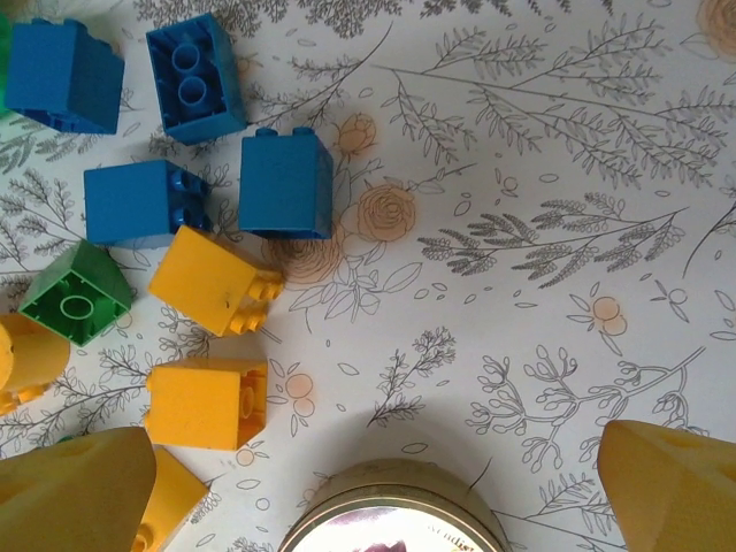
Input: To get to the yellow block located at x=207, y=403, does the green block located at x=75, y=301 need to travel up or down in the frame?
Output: down
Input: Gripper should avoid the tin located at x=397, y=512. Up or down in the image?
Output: up
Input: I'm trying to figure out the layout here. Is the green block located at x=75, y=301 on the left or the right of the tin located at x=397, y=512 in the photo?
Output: left
